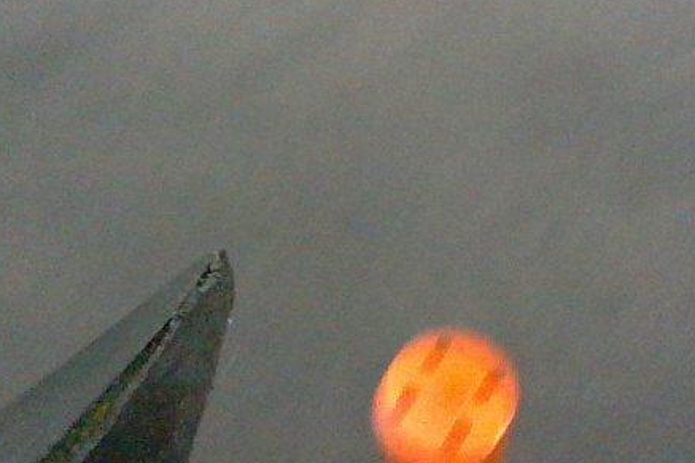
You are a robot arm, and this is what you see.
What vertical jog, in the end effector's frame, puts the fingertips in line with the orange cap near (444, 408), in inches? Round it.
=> 4 in down
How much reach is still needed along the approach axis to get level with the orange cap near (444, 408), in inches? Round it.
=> ~2 in
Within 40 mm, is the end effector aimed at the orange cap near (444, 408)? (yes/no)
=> No
